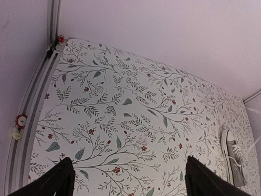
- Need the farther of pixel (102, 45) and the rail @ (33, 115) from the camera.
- Pixel (102, 45) is the farther one.
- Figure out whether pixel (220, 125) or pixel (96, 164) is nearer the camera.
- Pixel (96, 164) is nearer the lens.
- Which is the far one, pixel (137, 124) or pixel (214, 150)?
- Pixel (214, 150) is further.
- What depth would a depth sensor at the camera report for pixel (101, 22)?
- Looks like 0.387 meters.
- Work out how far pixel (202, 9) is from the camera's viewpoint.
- 0.330 meters.
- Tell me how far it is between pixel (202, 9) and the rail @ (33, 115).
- That's roughly 0.556 meters.
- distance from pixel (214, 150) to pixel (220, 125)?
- 0.136 meters
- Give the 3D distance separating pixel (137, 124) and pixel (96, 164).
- Looks like 0.153 meters.
